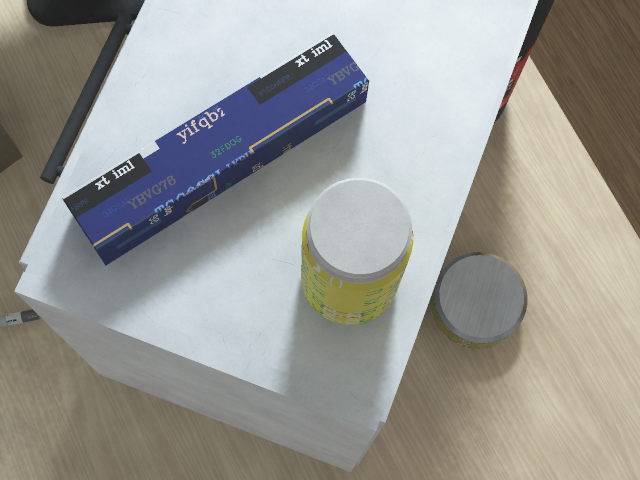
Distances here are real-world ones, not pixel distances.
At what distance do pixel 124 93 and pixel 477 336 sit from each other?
1.342 feet

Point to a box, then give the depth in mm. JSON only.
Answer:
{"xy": [217, 148], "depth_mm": 688}

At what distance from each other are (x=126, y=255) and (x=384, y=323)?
6.75 inches

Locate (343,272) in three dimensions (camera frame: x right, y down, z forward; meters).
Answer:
(0.013, 0.017, 0.585)

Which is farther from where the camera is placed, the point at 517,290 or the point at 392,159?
the point at 517,290

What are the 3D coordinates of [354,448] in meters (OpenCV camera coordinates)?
(0.025, 0.153, 0.799)

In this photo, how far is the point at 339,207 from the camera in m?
0.595

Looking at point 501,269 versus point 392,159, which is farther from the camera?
point 501,269

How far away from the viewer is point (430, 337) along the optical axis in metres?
1.012

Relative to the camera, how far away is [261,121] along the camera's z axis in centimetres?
69.4

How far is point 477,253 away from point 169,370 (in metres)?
0.347

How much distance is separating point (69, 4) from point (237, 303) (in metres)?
0.520

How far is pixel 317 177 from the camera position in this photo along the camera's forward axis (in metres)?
0.721

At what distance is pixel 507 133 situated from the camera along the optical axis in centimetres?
107.2

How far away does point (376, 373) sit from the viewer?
2.248ft

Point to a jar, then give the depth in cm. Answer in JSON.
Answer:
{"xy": [355, 250], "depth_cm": 58.8}

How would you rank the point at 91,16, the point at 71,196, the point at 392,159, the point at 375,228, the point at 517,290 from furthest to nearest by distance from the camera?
the point at 91,16 > the point at 517,290 > the point at 392,159 > the point at 71,196 > the point at 375,228

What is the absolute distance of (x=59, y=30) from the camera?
109.3cm

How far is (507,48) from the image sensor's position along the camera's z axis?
2.466 ft
